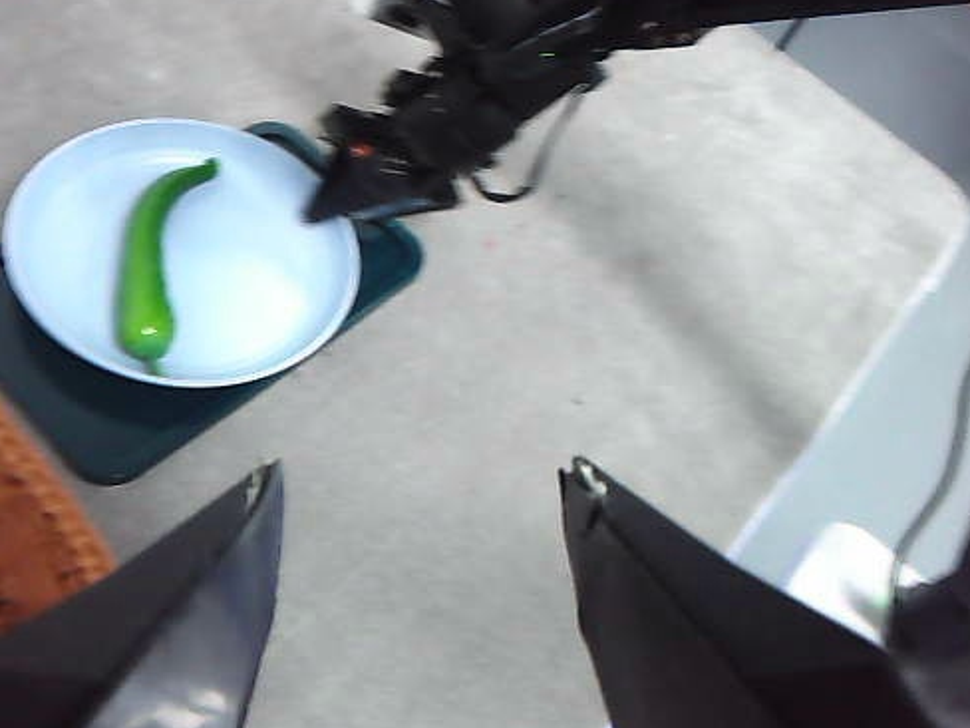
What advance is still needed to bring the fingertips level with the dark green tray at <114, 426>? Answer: Approximately 31 cm.
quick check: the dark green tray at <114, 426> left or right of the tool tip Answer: left
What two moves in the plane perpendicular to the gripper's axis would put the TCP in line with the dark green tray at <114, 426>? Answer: 16 cm to the left, 15 cm down.
